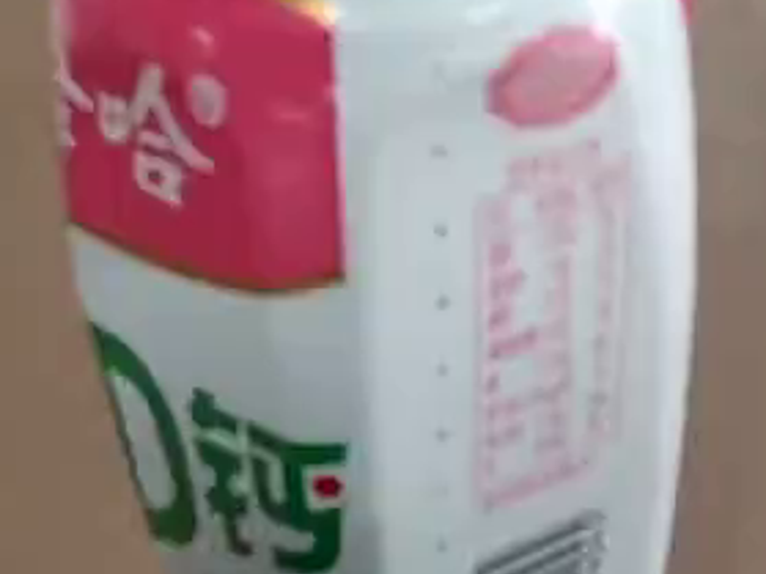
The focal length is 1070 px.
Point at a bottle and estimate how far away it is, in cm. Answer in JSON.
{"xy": [374, 42], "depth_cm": 6.8}
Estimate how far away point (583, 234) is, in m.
0.079
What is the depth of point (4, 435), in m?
0.252
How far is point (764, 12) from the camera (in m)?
0.445
